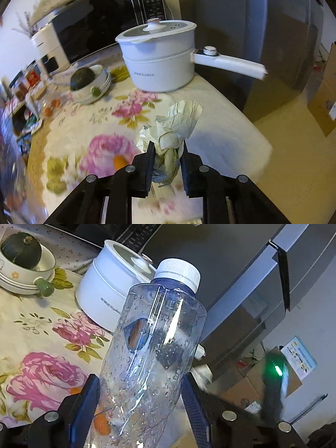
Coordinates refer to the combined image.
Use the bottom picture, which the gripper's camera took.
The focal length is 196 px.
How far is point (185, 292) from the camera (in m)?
0.12
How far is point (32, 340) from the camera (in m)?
0.33
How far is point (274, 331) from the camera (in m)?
2.31
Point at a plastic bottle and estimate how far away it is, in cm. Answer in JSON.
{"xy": [148, 374], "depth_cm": 11.3}
